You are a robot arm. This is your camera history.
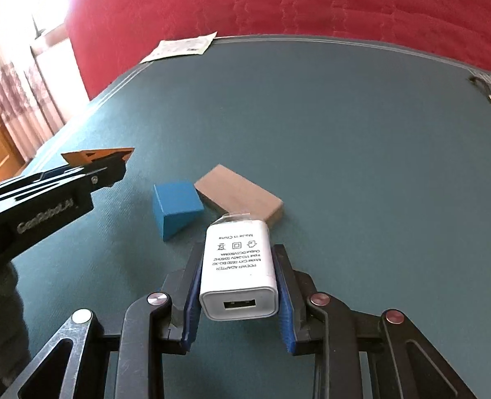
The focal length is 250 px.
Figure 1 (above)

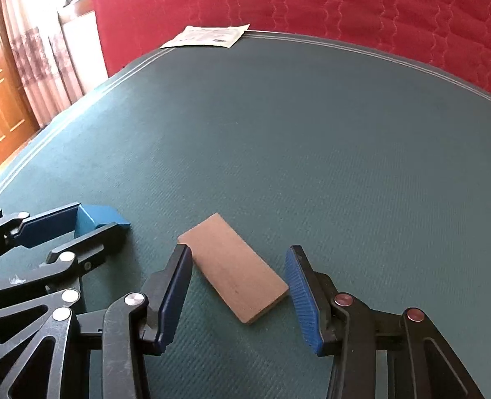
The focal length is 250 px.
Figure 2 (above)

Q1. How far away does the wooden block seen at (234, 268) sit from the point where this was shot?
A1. 12.1 centimetres

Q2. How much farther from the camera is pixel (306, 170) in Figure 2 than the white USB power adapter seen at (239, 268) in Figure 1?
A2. 8.0 centimetres

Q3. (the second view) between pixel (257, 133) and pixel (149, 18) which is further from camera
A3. pixel (149, 18)

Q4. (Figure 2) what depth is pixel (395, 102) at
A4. 22.7 centimetres

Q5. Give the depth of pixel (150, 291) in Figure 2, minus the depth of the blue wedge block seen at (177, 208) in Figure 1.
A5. -6.9 centimetres

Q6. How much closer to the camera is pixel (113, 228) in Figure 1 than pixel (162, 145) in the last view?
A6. 2.9 centimetres

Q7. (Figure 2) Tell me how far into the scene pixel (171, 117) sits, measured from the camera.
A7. 23.1 centimetres

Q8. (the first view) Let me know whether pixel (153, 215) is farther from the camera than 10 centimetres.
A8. yes

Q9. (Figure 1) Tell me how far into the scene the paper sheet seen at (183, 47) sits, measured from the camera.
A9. 42.6 centimetres

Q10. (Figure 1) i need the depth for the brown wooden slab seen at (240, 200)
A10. 15.9 centimetres

